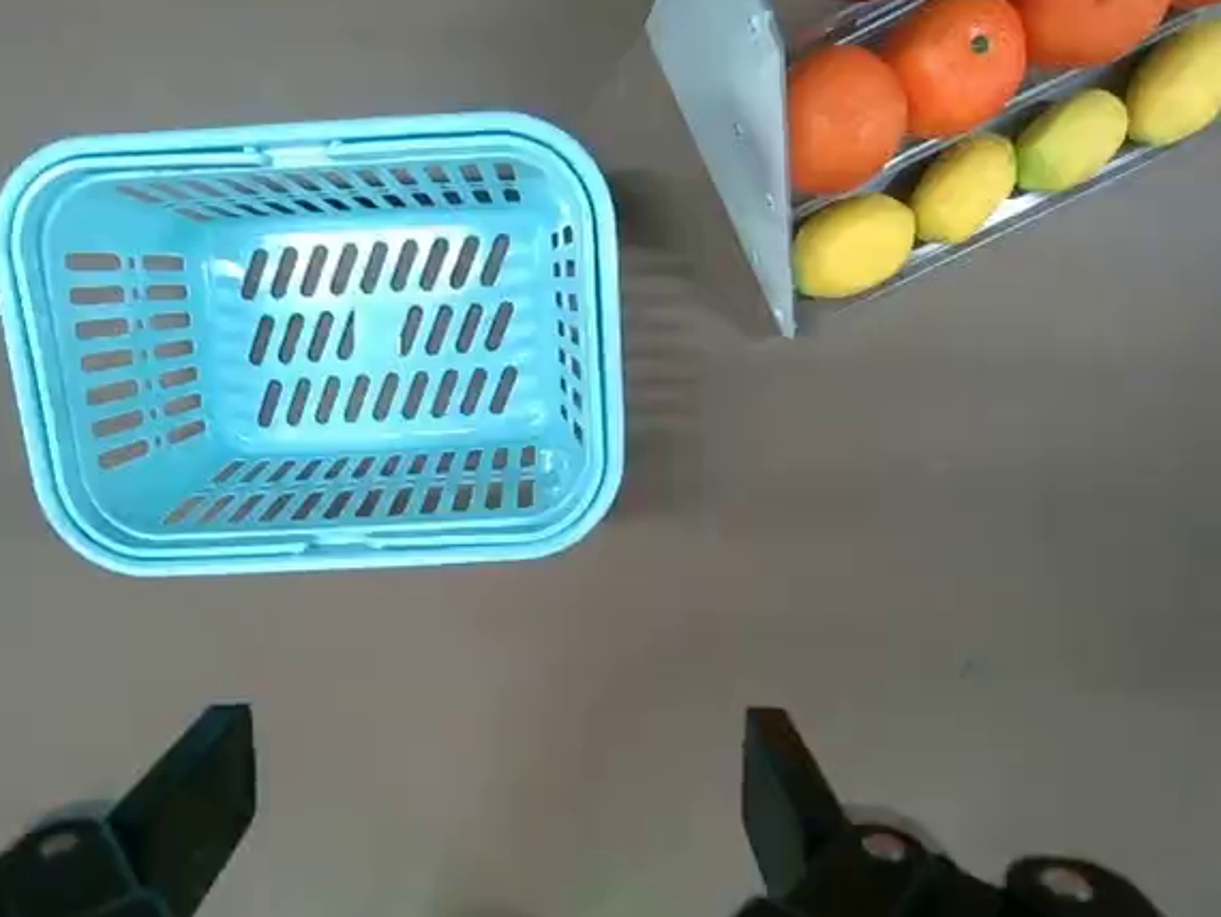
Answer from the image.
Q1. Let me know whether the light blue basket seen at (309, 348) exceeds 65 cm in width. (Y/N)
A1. N

